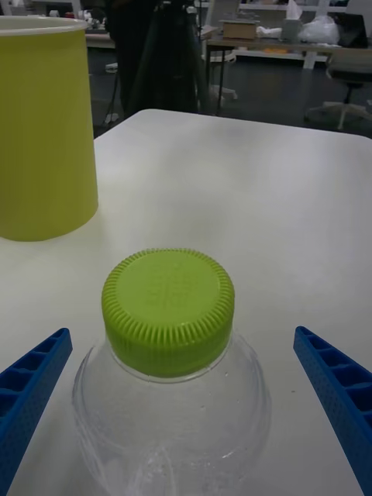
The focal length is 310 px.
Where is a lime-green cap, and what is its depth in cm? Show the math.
Pixel: (168, 308)
Endpoints: (102, 313), (233, 313)
Apparent span = 233 - 102 = 131 px
True span: about 2.9 cm
Depth = focal length * true span / apparent span = 310 * 2.9 / 131 = 6.9 cm
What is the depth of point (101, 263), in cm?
37.5
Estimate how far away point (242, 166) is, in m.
0.589
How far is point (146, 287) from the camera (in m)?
0.069
